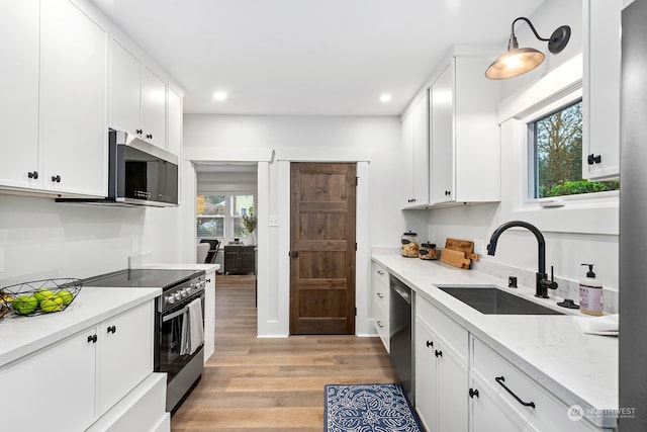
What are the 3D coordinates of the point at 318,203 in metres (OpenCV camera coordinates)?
(-0.05, -0.14, 3.65)

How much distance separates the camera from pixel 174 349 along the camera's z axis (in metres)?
2.04

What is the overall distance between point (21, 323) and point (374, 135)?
3.37 meters

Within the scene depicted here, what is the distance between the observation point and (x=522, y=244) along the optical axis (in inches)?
78.9

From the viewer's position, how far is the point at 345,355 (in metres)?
3.08

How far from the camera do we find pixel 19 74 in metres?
1.33

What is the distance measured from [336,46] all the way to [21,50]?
1.72m

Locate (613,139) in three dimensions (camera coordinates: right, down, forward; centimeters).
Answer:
(95, -25, 103)

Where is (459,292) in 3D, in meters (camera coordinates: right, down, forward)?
(0.86, 0.49, 2.00)

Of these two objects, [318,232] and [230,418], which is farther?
[318,232]

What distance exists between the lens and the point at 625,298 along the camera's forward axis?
0.62m

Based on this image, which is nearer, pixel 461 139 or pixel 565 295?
pixel 565 295

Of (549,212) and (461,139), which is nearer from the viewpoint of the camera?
(549,212)

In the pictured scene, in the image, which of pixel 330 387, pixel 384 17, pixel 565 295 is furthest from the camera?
pixel 330 387

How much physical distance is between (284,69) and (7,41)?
1.70 m

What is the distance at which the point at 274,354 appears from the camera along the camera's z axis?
311 cm

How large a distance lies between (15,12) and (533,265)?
288cm

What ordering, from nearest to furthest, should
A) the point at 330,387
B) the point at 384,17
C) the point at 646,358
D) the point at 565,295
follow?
the point at 646,358 < the point at 565,295 < the point at 384,17 < the point at 330,387

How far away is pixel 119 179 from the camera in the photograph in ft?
6.21

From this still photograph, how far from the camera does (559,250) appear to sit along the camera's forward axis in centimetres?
170

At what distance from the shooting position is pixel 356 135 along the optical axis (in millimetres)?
3713

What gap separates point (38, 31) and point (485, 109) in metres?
2.60

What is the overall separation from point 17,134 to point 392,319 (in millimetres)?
2603
